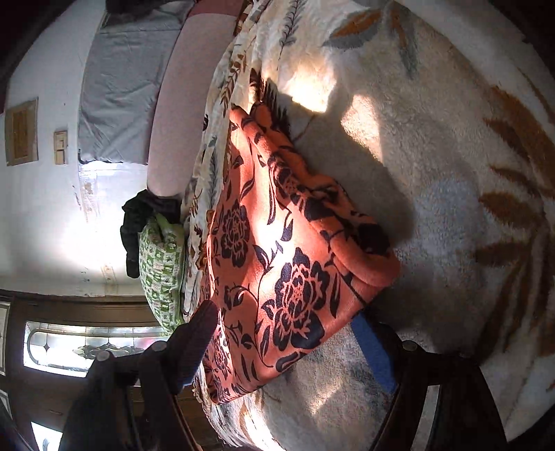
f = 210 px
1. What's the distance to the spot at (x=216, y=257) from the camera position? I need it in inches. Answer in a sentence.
Its depth is about 10.3 inches.
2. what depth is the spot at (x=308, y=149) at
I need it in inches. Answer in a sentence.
I'd estimate 6.2 inches.
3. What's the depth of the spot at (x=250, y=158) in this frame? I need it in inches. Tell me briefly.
7.7 inches.
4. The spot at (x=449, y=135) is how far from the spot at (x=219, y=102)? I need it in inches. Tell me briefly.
Just about 19.4 inches.
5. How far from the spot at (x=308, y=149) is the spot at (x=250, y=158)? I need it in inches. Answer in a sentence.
I get 2.5 inches.
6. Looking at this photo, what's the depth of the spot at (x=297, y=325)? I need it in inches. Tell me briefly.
Maybe 5.0 inches.
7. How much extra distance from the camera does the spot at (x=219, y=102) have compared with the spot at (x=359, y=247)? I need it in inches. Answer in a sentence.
Depth difference is 12.4 inches.
